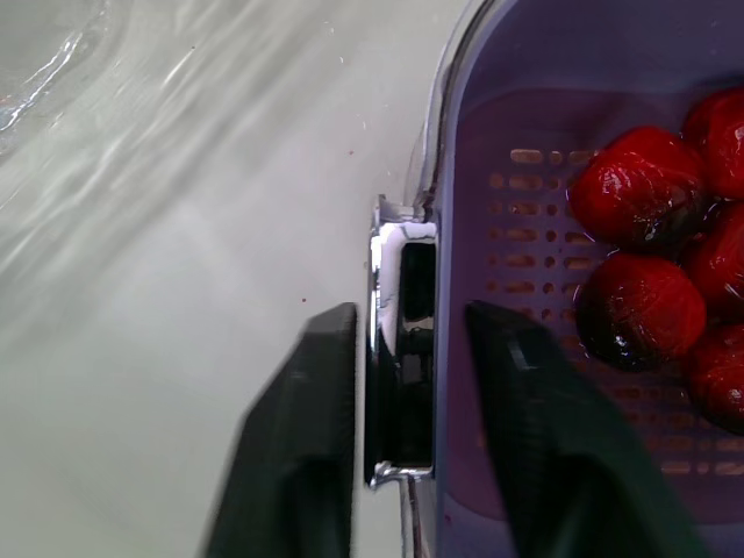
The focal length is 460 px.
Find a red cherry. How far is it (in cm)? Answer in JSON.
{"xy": [639, 308], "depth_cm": 11.4}
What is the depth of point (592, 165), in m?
0.122
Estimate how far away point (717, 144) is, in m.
0.118
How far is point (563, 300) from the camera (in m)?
0.133
